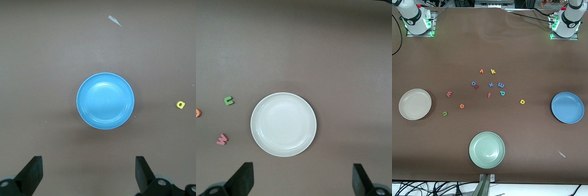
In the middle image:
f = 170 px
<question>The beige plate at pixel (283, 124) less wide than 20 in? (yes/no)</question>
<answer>Yes</answer>
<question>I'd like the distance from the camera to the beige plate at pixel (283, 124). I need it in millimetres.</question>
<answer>Roughly 530 mm</answer>
